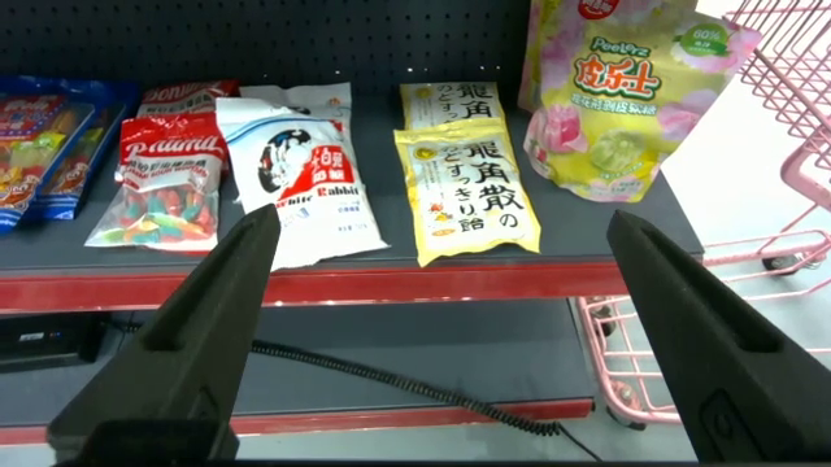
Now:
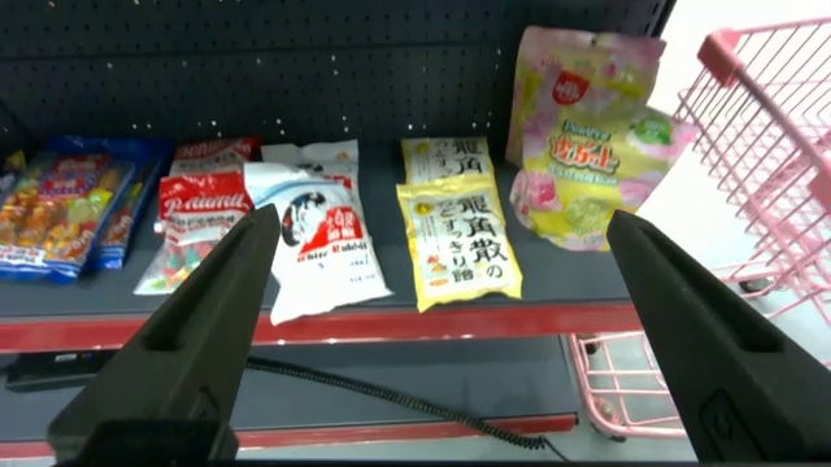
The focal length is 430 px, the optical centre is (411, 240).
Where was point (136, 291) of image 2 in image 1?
[88, 243]
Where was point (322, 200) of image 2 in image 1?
[307, 138]
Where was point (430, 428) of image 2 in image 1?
[431, 413]
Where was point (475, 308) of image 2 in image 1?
[485, 264]
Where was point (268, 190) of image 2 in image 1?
[244, 126]
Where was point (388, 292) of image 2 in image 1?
[384, 244]
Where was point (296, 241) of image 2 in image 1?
[276, 186]
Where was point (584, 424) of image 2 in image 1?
[601, 410]
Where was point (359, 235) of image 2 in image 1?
[349, 178]
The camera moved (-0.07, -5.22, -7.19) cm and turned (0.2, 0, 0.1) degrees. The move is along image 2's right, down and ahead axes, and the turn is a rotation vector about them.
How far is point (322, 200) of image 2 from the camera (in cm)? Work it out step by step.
Same point in image 1: (307, 138)
Lens distortion: small
Corrected for the turn = (307, 138) rotated by (-0.2, 0, -0.1) degrees = (307, 140)
Parallax in y = 140 - 200 = -60 px
Pixels from centre = 140 - 240 = -100 px
Depth = (focal length × move down - pixels from centre × move ahead) / parallax = (430 × (-5.22) - (-100) × (-7.19)) / (-60) = (-2244.6 - 719) / (-60) = -2963.6 / (-60) = 49.4 cm
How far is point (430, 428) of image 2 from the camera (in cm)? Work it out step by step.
Same point in image 1: (431, 413)
Lens distortion: small
Corrected for the turn = (431, 413) rotated by (-0.2, 0, -0.1) degrees = (431, 415)
Parallax in y = 415 - 428 = -13 px
Pixels from centre = 415 - 240 = 175 px
Depth = (focal length × move down - pixels from centre × move ahead) / parallax = (430 × (-5.22) - 175 × (-7.19)) / (-13) = (-2244.6 - (-1258.25)) / (-13) = -986.35 / (-13) = 75.9 cm
